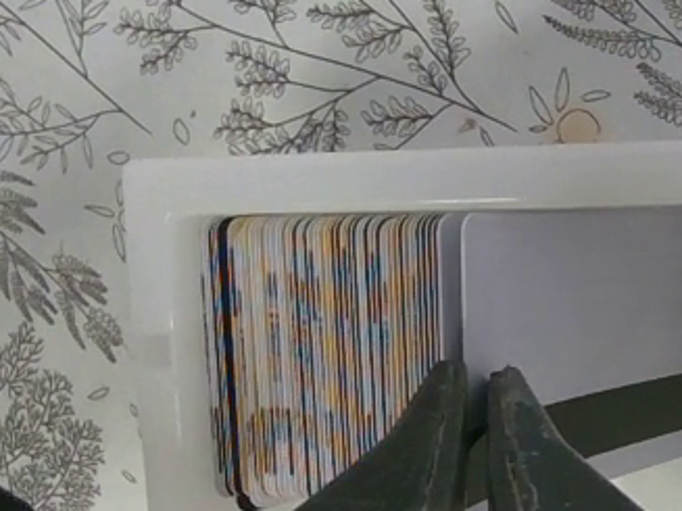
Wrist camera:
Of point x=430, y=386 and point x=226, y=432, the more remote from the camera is point x=226, y=432.
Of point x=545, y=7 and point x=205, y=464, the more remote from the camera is point x=545, y=7.
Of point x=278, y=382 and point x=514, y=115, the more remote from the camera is point x=514, y=115.
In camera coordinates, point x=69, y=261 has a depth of 271 mm.
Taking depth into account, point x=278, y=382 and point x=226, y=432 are 15 mm apart.
